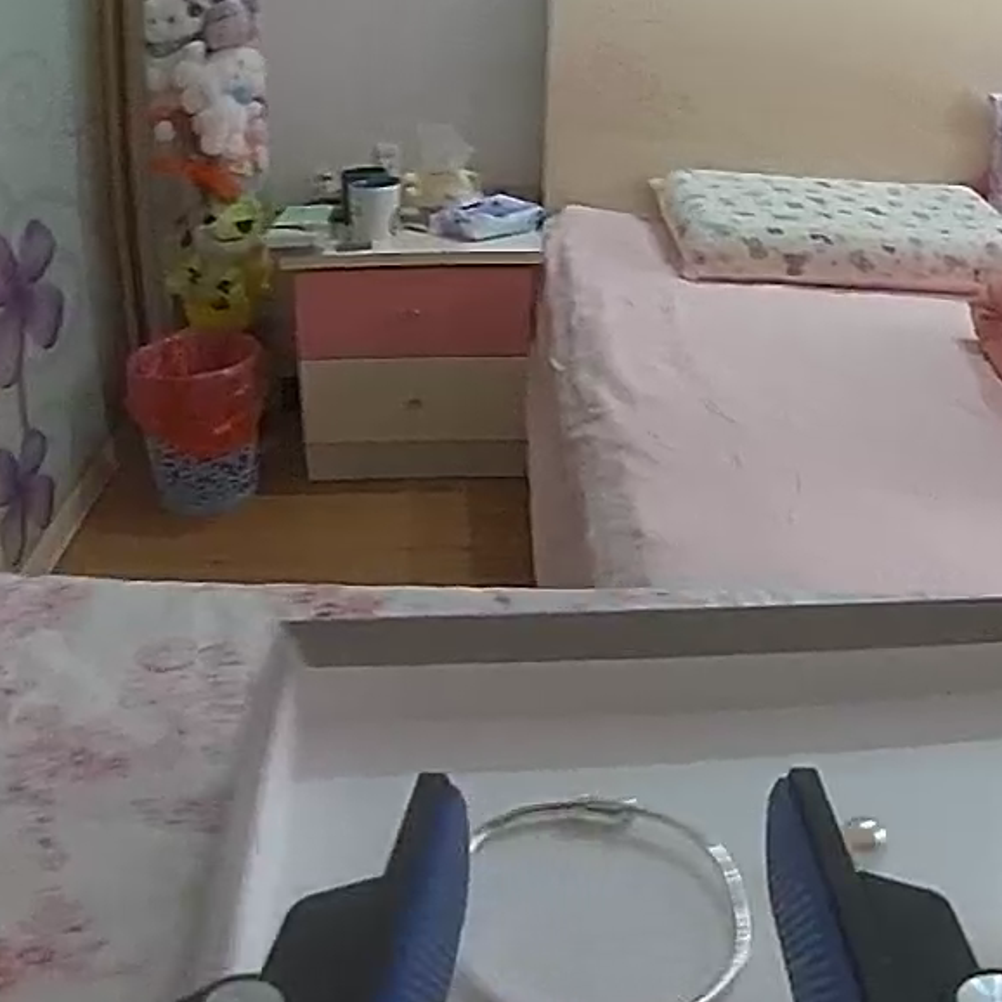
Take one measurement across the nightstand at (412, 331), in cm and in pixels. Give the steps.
True size ≈ 45.7 cm
Edge pixels: (410, 231), (416, 475)
Size in the image = √((416 − 410)² + (475 − 231)²) = 244 px
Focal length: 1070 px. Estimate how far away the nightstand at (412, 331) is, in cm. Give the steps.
Distance = focal length × true size ÷ size in the image = 1070 × 45.7 ÷ 244 = 200.4 cm
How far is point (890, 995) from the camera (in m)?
0.076
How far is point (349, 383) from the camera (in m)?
1.896
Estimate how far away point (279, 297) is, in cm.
192.8
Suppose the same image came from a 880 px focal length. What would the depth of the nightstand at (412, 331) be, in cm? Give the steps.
Distance = focal length × true size ÷ size in the image = 880 × 45.7 ÷ 244 = 164.8 cm
